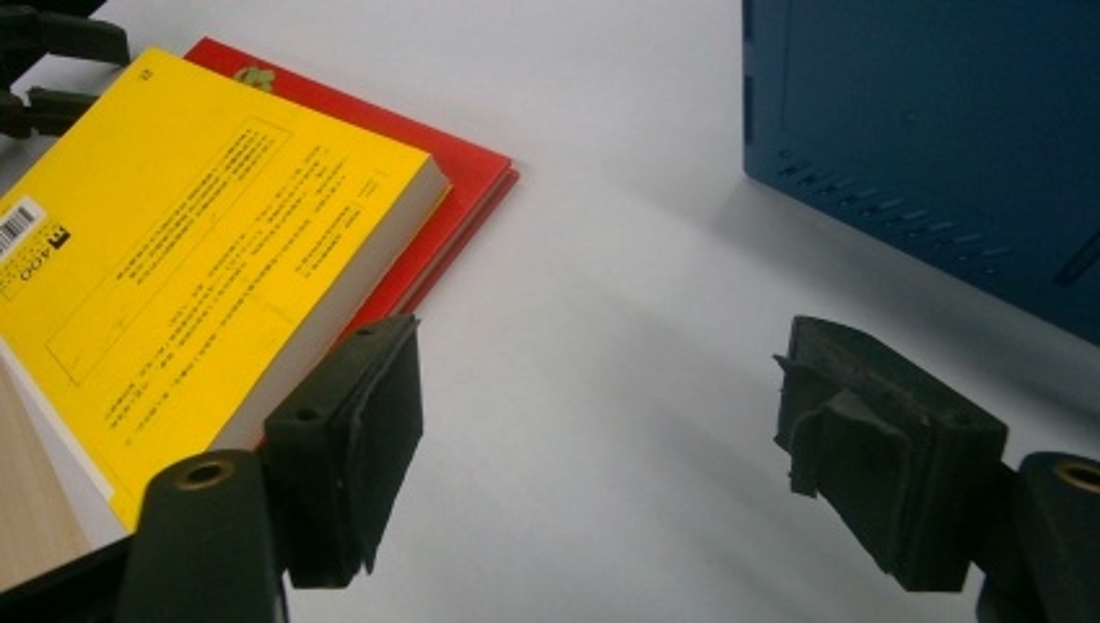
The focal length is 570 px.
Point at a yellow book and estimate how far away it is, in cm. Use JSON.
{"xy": [211, 216], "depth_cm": 21.3}
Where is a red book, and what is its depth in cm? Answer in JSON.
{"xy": [478, 170], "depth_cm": 20.5}
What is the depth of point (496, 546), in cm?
15.4
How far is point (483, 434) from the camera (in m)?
0.169
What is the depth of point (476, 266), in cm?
19.9
